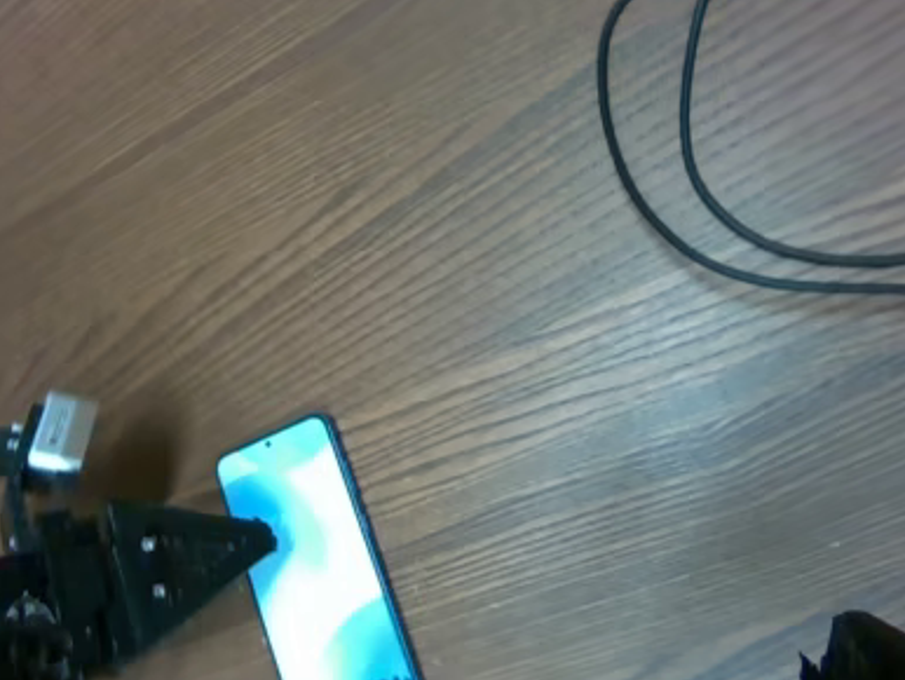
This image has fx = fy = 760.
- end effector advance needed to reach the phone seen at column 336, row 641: 0.23 m
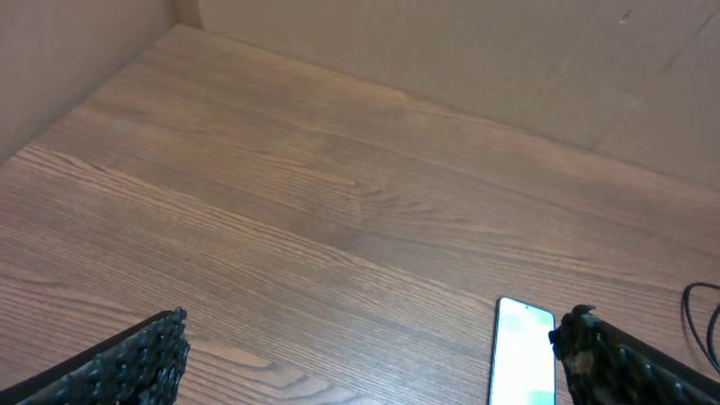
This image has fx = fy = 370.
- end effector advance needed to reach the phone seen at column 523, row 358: 0.25 m
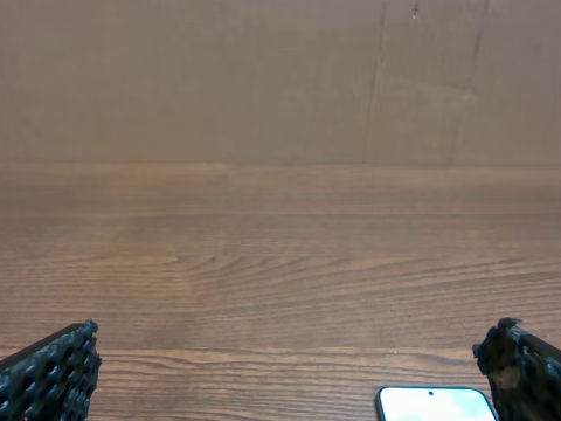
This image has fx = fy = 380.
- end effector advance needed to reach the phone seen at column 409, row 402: 0.10 m
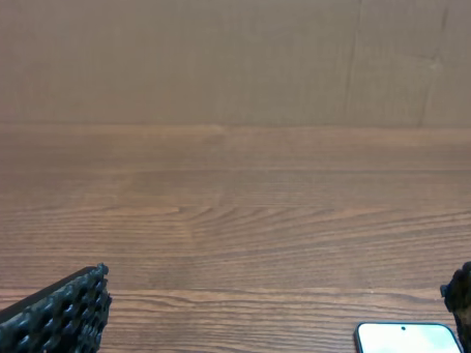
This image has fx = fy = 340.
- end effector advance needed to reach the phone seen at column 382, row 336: 0.10 m
